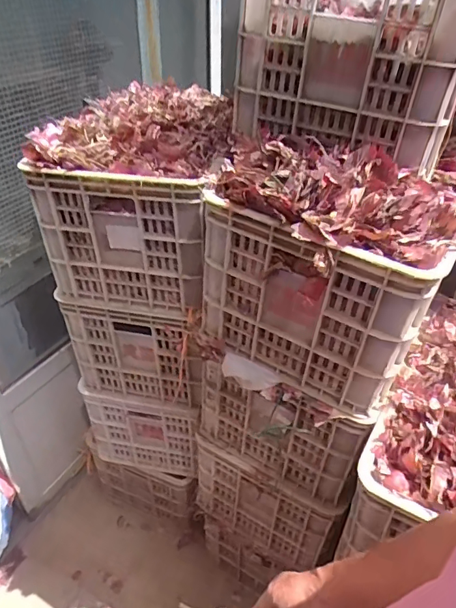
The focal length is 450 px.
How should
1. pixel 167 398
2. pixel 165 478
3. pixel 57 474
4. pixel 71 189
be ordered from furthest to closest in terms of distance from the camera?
pixel 57 474 > pixel 165 478 > pixel 167 398 > pixel 71 189

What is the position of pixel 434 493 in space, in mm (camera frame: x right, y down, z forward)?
(282, 258, 615)

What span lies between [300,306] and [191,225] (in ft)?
0.808

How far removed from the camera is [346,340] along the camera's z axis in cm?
65.9

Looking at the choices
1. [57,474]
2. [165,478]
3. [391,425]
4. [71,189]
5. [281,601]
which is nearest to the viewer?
[281,601]

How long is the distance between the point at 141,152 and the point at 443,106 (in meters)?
0.485

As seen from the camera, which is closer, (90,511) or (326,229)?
(326,229)

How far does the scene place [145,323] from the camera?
3.050ft

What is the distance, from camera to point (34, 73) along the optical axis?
3.291 ft

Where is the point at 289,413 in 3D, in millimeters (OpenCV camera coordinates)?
(112, 200, 823)

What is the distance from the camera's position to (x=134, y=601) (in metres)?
1.233

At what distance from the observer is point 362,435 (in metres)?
0.745

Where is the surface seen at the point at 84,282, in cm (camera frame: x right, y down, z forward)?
(-28.8, -4.4, 90.4)

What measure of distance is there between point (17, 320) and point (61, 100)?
1.848 ft

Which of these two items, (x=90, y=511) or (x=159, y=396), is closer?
(x=159, y=396)

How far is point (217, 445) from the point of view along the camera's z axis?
3.241ft

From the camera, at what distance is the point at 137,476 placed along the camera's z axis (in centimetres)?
130.9

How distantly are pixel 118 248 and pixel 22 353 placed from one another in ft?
1.946

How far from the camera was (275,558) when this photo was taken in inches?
42.99

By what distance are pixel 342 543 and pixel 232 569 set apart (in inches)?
25.54

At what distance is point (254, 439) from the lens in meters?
0.915

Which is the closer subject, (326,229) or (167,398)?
(326,229)

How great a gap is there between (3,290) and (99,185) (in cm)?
51.3
